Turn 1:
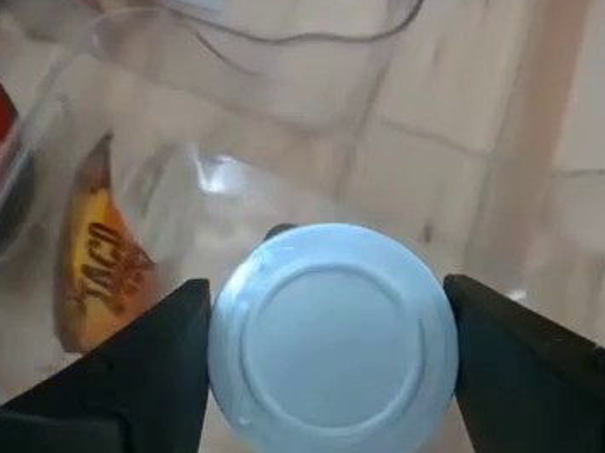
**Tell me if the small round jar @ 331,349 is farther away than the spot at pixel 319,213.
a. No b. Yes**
a. No

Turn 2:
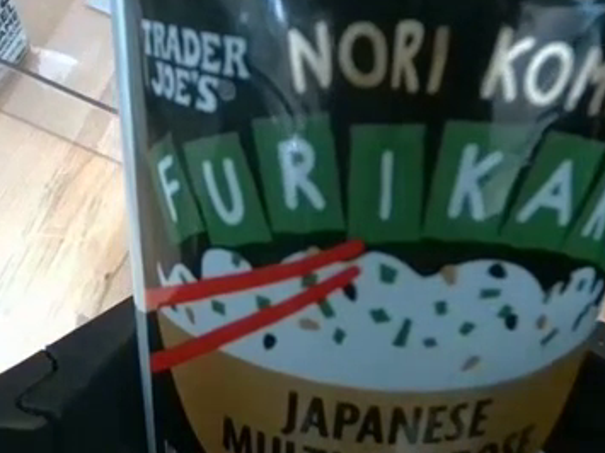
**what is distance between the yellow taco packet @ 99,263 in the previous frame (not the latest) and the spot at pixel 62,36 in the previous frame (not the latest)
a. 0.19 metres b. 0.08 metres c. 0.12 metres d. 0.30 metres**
a. 0.19 metres

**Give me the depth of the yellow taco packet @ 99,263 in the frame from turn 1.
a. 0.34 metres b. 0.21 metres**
b. 0.21 metres

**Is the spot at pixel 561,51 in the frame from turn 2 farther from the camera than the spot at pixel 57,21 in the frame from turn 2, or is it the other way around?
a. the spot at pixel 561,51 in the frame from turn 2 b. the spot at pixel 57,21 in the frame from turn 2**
b. the spot at pixel 57,21 in the frame from turn 2

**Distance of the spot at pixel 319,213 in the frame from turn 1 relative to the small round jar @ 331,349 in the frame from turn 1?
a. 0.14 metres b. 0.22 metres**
b. 0.22 metres

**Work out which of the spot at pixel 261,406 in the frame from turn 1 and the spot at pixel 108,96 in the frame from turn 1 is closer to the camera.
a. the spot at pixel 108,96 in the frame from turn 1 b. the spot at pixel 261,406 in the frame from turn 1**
b. the spot at pixel 261,406 in the frame from turn 1

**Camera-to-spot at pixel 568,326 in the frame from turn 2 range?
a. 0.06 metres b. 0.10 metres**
a. 0.06 metres

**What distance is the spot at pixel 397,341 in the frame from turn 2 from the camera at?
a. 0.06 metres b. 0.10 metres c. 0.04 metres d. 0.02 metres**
a. 0.06 metres

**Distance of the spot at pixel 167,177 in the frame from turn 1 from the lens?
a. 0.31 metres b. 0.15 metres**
a. 0.31 metres

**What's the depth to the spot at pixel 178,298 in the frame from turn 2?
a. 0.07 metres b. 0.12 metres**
a. 0.07 metres

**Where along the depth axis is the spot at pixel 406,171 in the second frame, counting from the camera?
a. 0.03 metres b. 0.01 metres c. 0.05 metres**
c. 0.05 metres

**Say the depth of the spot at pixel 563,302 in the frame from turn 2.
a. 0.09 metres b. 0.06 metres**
b. 0.06 metres

